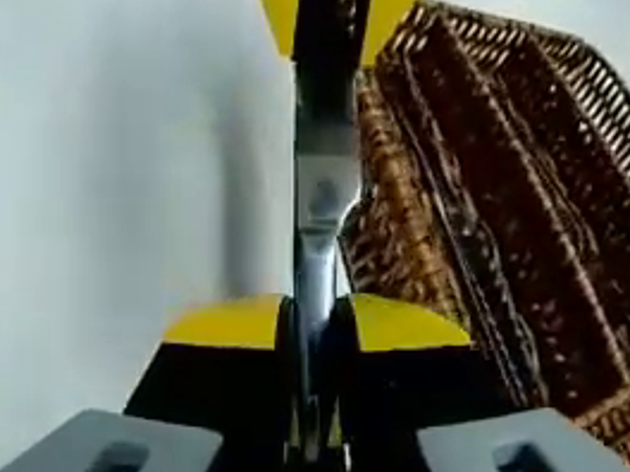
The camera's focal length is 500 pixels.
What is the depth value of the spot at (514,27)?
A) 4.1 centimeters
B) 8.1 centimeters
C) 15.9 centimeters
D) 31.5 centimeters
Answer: D) 31.5 centimeters
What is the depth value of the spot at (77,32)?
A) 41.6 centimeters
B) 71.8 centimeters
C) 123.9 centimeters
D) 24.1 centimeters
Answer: D) 24.1 centimeters
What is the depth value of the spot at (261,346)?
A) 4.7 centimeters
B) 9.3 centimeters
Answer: B) 9.3 centimeters
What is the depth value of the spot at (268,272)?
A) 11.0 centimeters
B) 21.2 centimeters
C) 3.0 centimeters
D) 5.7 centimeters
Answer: B) 21.2 centimeters
